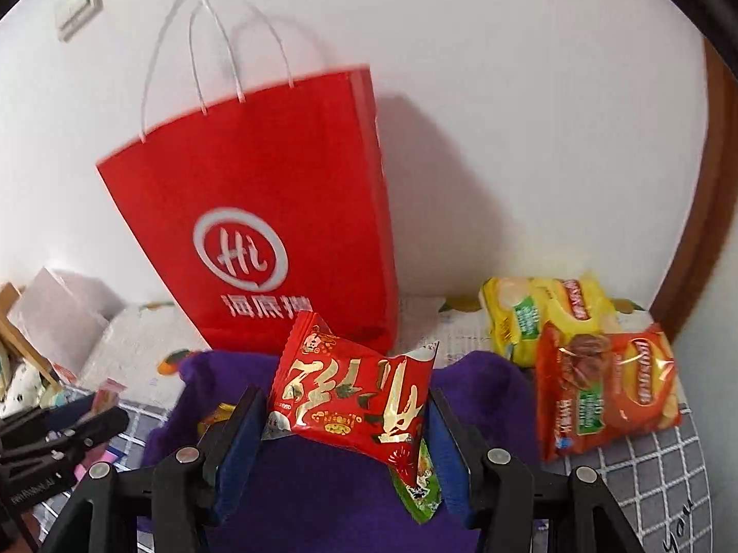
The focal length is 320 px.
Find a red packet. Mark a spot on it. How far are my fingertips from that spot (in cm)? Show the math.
Where the fingertips would meet: at (345, 400), depth ≈ 12.9 cm
Red packet: at (335, 393), depth ≈ 9.9 cm
Ahead = object depth − fingertip depth = 9.9 − 12.9 = -3.0 cm
Right of the fingertips ≈ -0.3 cm
Down from the fingertips ≈ -1.1 cm
Distance = √(ahead² + right² + down²) = √((-3.0)² + (-0.3)² + (-1.1)²) = 3.2 cm
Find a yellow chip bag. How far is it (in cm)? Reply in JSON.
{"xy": [521, 305], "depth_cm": 28.0}
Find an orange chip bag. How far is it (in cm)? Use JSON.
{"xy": [603, 389], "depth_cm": 19.9}
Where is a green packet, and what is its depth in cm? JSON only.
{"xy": [421, 499], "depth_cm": 20.6}
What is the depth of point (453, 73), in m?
0.21
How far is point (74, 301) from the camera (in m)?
0.43
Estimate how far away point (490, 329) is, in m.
0.32
